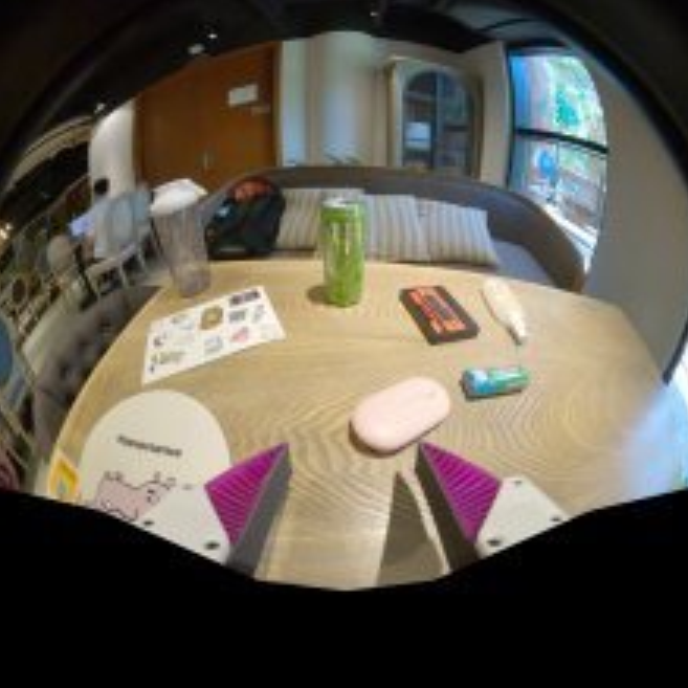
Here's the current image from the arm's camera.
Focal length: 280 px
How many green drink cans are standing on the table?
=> There is one green drink can on the table.
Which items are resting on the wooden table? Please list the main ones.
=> Green can, clear cup, sticker sheet, black and red cassette-like item, white tube-like bottle, blue and green packet, pink mouse, round white item with a pig drawing
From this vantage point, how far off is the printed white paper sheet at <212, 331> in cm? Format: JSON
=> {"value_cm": 37}
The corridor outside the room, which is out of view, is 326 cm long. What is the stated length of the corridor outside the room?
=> 326 cm
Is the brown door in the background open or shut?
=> Shut
